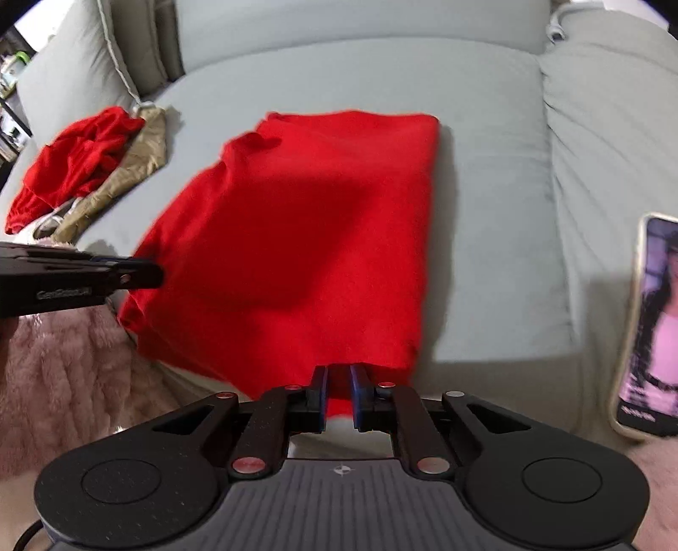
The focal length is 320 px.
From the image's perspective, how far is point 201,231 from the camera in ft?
0.679

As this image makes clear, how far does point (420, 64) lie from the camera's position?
365 millimetres

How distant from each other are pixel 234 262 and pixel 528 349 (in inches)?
8.01

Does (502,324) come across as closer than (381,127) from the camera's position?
Yes

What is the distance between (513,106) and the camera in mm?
300

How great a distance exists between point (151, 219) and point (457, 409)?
0.343 meters

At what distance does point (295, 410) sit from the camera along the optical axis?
0.088m

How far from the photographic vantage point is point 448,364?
181mm

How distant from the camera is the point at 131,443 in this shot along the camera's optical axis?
2.12 inches

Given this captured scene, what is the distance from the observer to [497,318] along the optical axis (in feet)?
0.619

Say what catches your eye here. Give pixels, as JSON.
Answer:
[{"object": "phone", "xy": [653, 331]}]

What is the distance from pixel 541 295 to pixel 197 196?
273mm

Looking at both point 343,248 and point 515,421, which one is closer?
point 515,421

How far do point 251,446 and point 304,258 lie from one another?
0.504 feet

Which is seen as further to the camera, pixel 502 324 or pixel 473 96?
pixel 473 96

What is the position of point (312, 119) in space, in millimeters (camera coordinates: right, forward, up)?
(-33, 285, 179)

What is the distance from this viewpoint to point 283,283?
0.656ft

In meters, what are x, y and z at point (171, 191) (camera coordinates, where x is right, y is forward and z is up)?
(-0.203, 0.314, 0.121)
